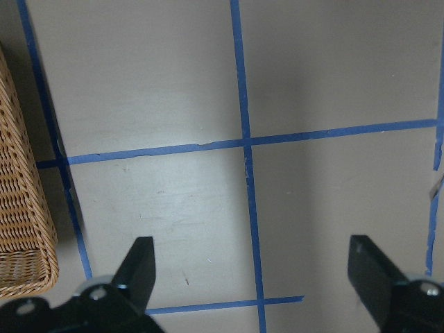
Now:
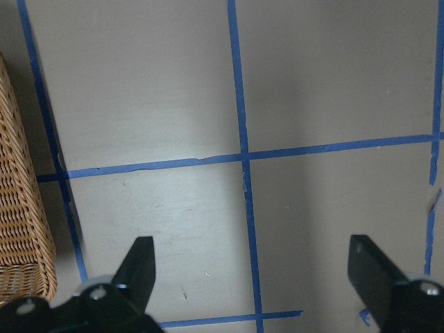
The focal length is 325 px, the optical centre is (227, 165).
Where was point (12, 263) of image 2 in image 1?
[14, 249]
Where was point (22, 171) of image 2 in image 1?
[21, 156]
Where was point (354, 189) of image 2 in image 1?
[357, 174]
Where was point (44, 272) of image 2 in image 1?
[46, 258]
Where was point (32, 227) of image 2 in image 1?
[33, 213]
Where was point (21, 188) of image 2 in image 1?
[20, 174]
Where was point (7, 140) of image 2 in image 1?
[6, 125]
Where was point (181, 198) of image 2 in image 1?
[182, 184]
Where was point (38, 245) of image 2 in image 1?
[39, 231]
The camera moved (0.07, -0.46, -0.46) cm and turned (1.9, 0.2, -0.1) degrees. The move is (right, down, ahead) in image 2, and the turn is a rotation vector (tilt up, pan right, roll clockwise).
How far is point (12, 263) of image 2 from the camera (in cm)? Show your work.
In image 1: (14, 249)
Lens distortion: small
With the camera's turn undone = (14, 249) rotated by (-1.9, -0.2, 0.1) degrees = (10, 260)
Shift in y = 260 - 263 = -3 px, too small to triangulate
Depth by eye ~ 43.0 cm
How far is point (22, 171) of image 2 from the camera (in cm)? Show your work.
In image 1: (21, 156)
Lens distortion: small
With the camera's turn undone = (21, 156) rotated by (-1.9, -0.2, 0.1) degrees = (19, 166)
Shift in y = 166 - 171 = -5 px, too small to triangulate
Depth by eye ~ 35.1 cm
